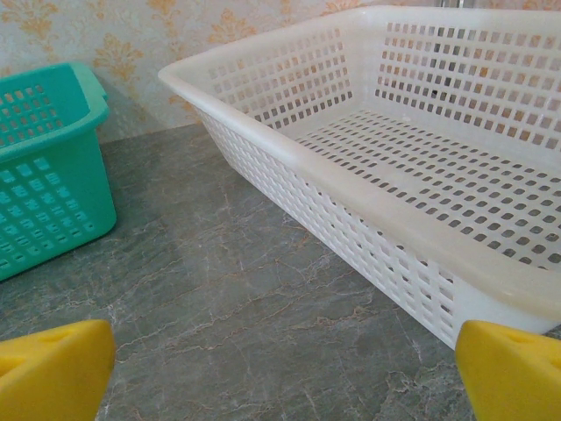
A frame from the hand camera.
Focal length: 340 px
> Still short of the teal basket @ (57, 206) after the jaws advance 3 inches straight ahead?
Yes.
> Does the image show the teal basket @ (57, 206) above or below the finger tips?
In the image, the teal basket @ (57, 206) is above the finger tips.
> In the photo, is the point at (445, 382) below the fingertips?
Yes.
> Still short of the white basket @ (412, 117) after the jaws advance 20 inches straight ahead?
No.
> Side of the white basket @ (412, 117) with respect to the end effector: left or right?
Right, that's it.
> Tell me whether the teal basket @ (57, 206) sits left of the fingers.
Yes.
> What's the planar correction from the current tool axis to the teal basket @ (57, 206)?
It's 6.6 inches to the left and 1.5 inches down in the gripper's frame.
